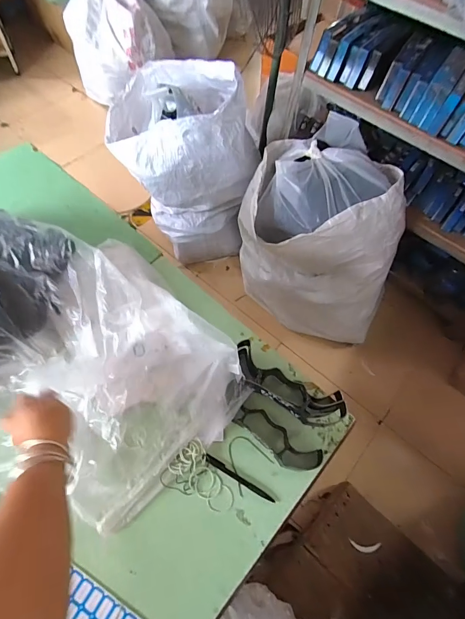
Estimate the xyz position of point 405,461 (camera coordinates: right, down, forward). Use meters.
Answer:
(0.652, 0.571, 1.324)

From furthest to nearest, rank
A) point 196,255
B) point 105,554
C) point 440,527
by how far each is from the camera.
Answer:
1. point 196,255
2. point 440,527
3. point 105,554

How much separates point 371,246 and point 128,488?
3.357ft

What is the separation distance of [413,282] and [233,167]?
0.877 m

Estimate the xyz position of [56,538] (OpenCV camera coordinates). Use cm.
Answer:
(-16.1, 20.9, 32.1)

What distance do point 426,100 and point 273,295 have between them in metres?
0.794

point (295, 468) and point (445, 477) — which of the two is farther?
point (445, 477)

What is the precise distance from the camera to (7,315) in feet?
2.014

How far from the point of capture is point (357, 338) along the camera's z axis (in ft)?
4.649

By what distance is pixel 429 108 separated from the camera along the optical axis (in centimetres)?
97.2

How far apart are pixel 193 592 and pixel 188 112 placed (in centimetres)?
129.3

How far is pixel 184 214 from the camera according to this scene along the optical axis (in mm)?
1479

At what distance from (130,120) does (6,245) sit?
3.641 feet

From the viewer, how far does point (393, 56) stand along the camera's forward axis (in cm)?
100.7

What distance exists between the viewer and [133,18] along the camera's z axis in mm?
1655

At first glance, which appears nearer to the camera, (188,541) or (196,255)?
(188,541)

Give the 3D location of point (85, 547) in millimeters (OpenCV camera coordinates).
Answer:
(-217, 352, 519)

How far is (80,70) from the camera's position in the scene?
1955 millimetres

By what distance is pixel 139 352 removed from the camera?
663 millimetres

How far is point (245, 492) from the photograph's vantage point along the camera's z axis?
0.577m

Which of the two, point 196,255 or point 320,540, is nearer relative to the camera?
point 320,540

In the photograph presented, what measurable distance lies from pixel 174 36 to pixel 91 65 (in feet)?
1.791

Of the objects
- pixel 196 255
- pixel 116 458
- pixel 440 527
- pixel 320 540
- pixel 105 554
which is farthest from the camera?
pixel 196 255
